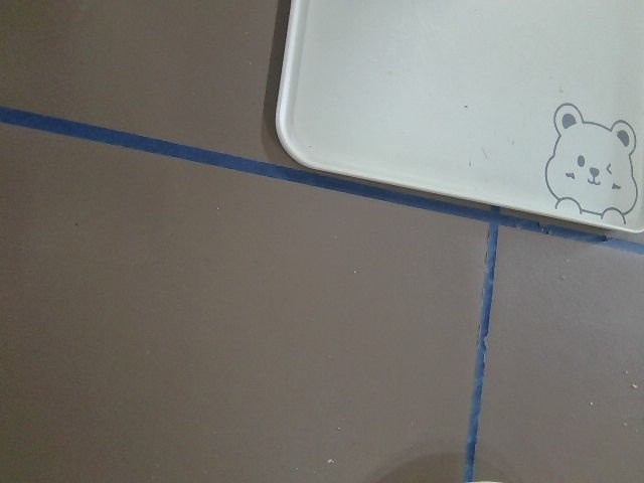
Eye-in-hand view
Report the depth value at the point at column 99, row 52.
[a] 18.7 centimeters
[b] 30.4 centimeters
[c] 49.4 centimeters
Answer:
b
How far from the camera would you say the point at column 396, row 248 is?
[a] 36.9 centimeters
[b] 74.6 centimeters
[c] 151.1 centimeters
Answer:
a
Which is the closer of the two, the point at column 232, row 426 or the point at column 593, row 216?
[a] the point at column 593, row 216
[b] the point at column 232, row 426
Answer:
b
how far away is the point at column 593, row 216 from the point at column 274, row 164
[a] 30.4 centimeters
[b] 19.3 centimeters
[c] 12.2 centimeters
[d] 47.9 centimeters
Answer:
a
